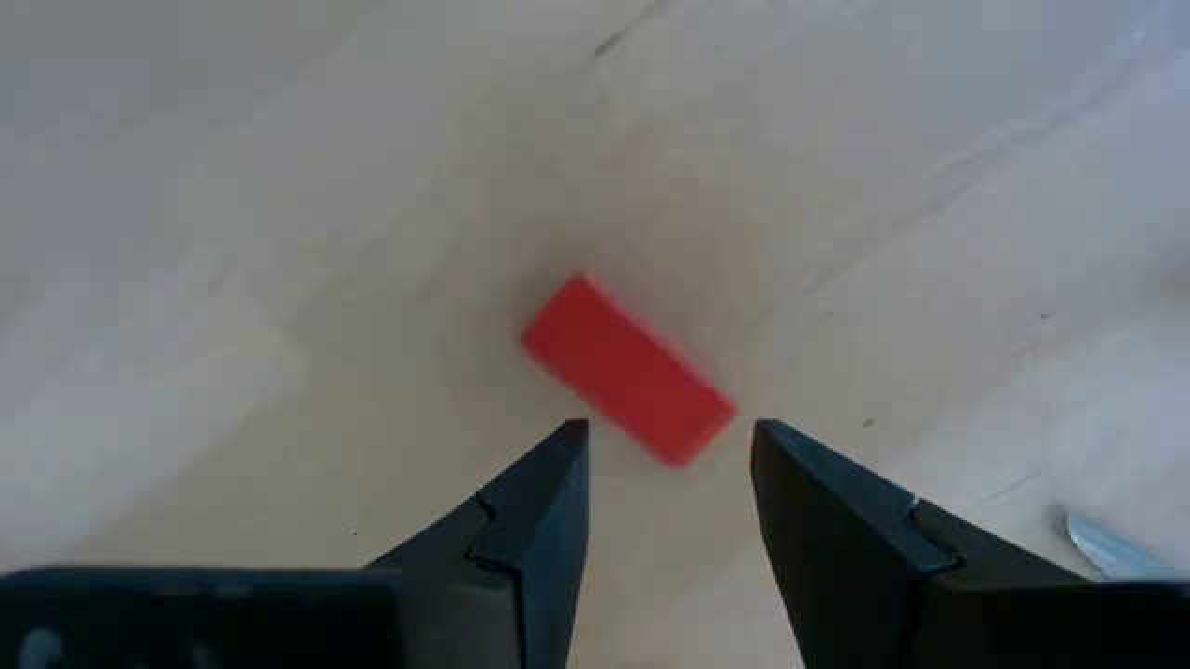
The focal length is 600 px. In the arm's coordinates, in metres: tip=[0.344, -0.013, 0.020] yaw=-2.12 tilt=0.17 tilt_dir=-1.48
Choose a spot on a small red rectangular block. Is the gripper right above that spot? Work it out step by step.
Small red rectangular block: pixel (625, 372)
Spot straight below the gripper: (635, 406)
Gap right in the image ≈ -0.002 m
Gap up in the image ≈ 0.008 m
Image right, in the arm's axes = (cos(yaw), sin(yaw)) = (cos(-2.12), sin(-2.12)) = (-0.522, -0.853)
Image up, in the arm's axes = (-sin(yaw), cos(yaw)) = (0.853, -0.522)
Move = gap right × image right + gap up × image up = -0.002 × (-0.522, -0.853) + 0.008 × (0.853, -0.522) = (0.008, -0.002) m
Target = tip + move = (0.344, -0.013) + (0.008, -0.002) = (0.352, -0.015) m
Distance to move = √(0.008² + (-0.002)²) = 0.008 m
Lined up (within 0.02 m)? 0.008 < 0.02, so yes
